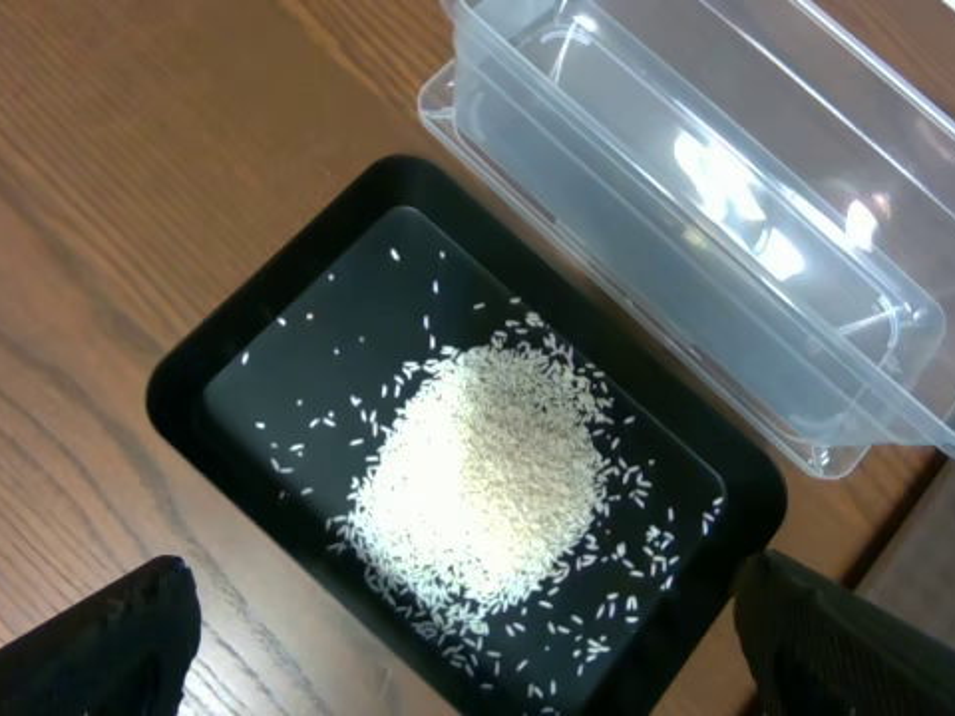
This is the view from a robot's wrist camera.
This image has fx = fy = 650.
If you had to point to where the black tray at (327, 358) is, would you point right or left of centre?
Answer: Left
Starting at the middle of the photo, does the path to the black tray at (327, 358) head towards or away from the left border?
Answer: Towards
